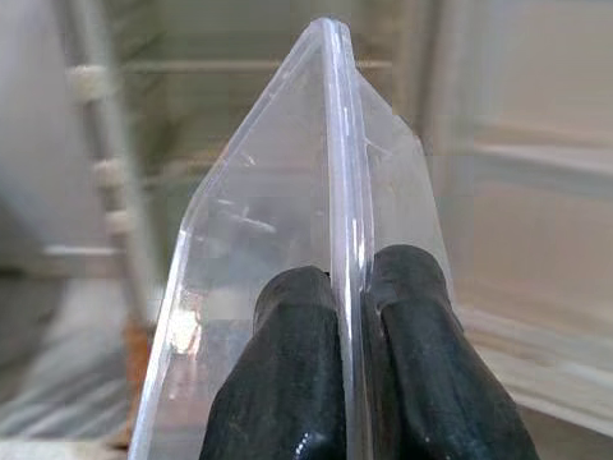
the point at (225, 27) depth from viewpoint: 92.3 cm.
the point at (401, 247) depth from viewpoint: 8.9 cm.
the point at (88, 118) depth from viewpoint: 65.1 cm.
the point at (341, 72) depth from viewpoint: 12.6 cm.
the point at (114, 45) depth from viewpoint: 67.9 cm.
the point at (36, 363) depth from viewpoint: 106.0 cm.
